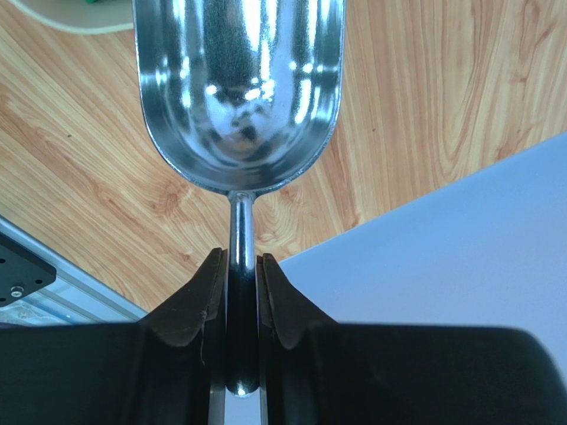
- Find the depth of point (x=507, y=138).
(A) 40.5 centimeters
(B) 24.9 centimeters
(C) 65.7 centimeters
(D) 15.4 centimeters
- (A) 40.5 centimeters
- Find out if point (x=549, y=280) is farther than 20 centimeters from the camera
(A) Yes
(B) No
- (A) Yes
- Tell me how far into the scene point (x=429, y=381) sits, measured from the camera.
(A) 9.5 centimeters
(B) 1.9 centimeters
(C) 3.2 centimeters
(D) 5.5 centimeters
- (C) 3.2 centimeters
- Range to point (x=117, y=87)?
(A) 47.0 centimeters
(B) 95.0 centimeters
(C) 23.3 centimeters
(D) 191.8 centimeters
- (C) 23.3 centimeters
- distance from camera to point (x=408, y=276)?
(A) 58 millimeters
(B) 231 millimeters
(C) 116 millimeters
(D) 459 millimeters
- (D) 459 millimeters
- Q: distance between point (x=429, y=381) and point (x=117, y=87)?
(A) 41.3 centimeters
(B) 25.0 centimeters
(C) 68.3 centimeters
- (B) 25.0 centimeters
